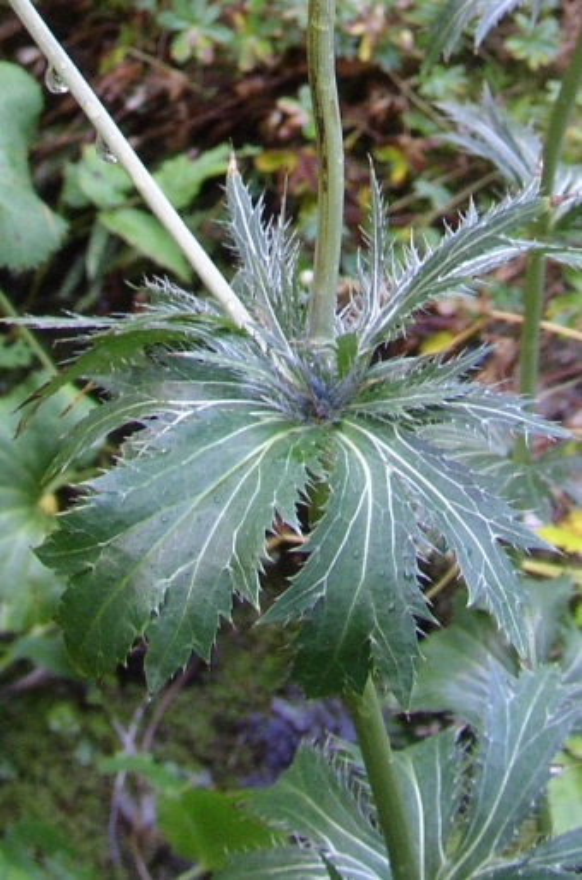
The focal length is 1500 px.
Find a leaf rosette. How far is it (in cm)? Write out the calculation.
Pixel: (290, 452)
Edge pixels: (64, 627), (541, 206)
Apparent size = √((541 − 64)² + (627 − 206)²) = 636 px
Physical size ≈ 15.6 cm
Depth = focal length × physical size ÷ apparent size = 1500 × 15.6 ÷ 636 = 36.8 cm
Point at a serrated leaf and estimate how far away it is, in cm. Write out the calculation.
Pixel: (175, 536)
Edge pixels: (76, 660), (278, 420)
Apparent size = √((278 − 76)² + (660 − 420)²) = 314 px
Physical size ≈ 7.5 cm
Depth = focal length × physical size ÷ apparent size = 1500 × 7.5 ÷ 314 = 35.8 cm
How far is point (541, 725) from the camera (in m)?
0.48
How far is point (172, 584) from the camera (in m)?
0.35
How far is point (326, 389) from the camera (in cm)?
39.1
